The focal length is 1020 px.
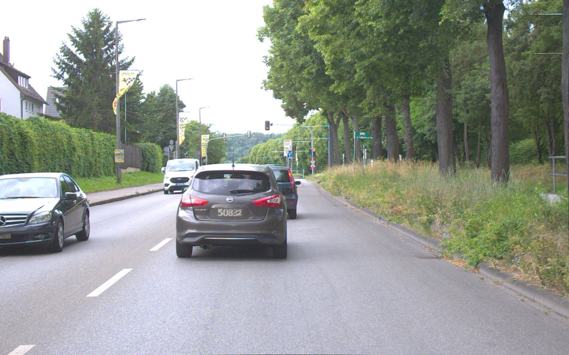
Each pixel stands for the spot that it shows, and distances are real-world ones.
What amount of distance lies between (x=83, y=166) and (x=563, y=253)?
50.4 m

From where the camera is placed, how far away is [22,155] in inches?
1807

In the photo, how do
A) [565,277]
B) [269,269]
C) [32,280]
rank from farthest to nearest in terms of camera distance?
[269,269]
[32,280]
[565,277]

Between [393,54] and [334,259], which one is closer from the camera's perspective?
[334,259]

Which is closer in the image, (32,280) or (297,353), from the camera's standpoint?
(297,353)

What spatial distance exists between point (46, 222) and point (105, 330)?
29.8 ft

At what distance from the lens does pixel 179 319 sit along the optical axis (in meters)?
9.98

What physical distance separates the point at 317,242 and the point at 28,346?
1178 cm

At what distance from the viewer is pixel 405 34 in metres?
29.8

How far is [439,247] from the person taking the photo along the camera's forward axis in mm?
18659

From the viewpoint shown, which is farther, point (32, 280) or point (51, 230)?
point (51, 230)

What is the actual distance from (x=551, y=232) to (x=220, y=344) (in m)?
5.26

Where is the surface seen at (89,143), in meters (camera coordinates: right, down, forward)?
(-11.91, -1.85, 62.70)

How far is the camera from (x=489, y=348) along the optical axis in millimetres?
8520

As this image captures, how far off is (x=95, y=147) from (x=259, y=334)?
2228 inches

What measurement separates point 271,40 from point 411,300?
40.8m

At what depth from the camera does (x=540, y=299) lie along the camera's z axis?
37.5 feet

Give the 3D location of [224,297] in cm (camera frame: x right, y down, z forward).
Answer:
(-67, 140, 1161)

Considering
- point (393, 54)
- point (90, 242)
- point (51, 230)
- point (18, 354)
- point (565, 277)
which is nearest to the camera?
point (18, 354)

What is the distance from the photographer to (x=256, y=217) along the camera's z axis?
50.5ft

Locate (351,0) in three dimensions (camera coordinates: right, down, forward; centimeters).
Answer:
(211, -532, 3126)

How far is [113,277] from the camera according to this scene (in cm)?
1372

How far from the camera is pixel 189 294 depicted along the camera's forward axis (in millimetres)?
11971
